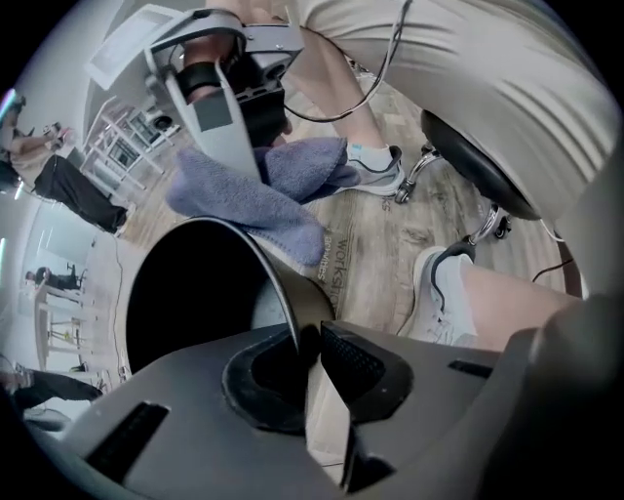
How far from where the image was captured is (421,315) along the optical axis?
0.651 ft

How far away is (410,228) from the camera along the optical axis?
31.5 cm

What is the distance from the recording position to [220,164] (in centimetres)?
7.1

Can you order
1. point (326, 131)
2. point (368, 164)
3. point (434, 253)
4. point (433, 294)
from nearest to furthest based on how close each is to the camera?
point (433, 294), point (434, 253), point (368, 164), point (326, 131)

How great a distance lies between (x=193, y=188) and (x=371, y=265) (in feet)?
1.043

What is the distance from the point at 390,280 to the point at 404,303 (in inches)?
2.19

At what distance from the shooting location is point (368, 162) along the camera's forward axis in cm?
28.8

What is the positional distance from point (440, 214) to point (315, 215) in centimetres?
33.2

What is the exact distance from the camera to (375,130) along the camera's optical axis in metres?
0.252

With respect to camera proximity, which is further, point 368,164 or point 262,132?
point 368,164

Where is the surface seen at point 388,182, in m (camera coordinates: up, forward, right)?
(0.167, 0.323, 0.184)

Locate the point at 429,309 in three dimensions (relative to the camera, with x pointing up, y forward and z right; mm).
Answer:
(-93, 186, 181)

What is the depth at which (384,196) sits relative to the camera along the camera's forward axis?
357 mm

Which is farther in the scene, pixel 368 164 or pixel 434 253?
pixel 368 164

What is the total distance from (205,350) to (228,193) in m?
0.089

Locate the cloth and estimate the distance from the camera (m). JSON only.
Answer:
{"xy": [258, 199], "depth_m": 0.084}

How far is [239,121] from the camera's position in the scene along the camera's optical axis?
0.066 meters

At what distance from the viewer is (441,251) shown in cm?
23.3
